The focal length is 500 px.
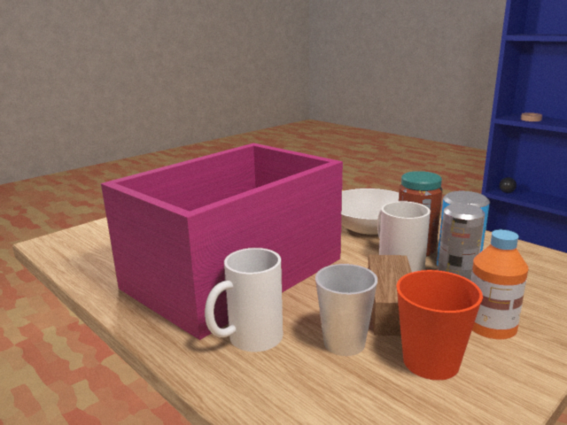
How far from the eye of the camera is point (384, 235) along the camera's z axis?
76.5cm

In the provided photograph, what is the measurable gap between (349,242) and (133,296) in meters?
0.386

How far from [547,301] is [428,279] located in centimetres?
23.3

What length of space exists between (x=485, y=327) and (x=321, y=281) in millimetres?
216

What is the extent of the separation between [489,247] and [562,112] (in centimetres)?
159.5

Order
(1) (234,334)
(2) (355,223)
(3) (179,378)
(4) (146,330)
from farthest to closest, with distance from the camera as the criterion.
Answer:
(2) (355,223)
(4) (146,330)
(1) (234,334)
(3) (179,378)

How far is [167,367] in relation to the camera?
0.590 m

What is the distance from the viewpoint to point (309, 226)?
2.471 ft

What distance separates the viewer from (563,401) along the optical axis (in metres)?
0.535

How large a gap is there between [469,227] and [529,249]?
0.887ft

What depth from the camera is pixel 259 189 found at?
660mm

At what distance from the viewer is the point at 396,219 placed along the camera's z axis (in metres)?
0.739

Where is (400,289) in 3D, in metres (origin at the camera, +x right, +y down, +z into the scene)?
(0.135, 0.088, 0.571)

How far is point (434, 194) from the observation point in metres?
0.793

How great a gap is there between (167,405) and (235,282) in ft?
3.293

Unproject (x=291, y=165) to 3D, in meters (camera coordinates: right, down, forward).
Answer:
(0.013, -0.080, 0.838)

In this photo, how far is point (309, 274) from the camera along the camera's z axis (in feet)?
2.570

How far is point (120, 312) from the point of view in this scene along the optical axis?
2.307 ft

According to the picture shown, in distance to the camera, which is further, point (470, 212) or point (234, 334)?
point (470, 212)

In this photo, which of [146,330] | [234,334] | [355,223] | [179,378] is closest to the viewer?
[179,378]

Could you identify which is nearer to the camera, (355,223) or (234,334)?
(234,334)

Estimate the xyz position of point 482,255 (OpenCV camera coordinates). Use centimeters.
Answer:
(24.7, 5.3, 61.8)

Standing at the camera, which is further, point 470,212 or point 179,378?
point 470,212
